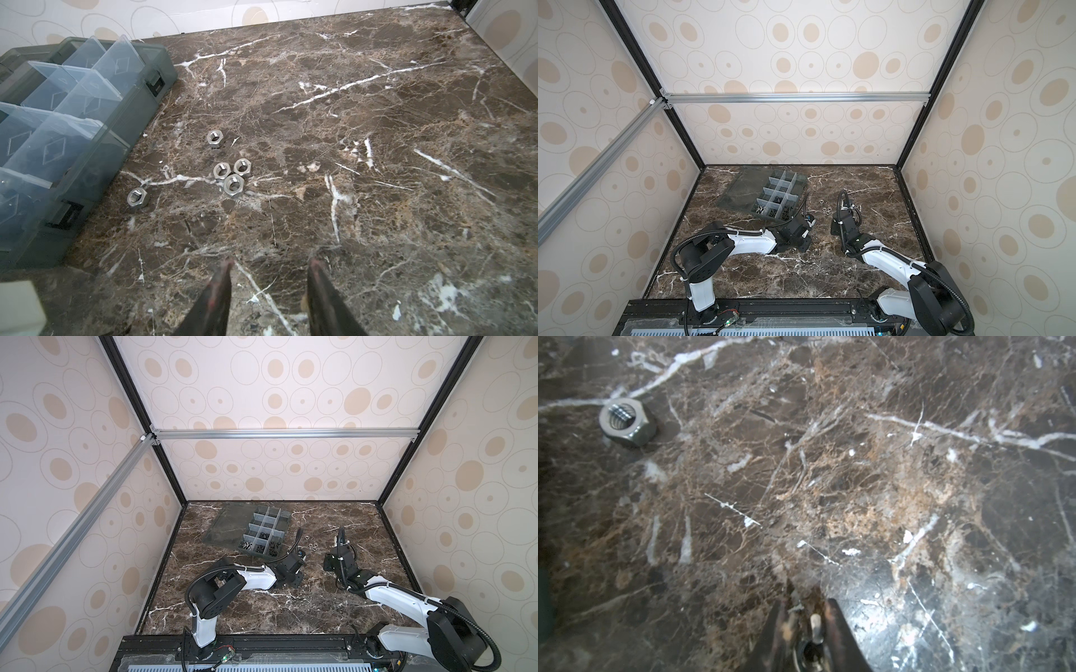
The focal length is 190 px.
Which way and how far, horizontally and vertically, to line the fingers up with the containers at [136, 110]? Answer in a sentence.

You'd go 0.182 m to the left and 0.037 m up.

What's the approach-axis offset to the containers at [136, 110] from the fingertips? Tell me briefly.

0.198 m from the fingertips.

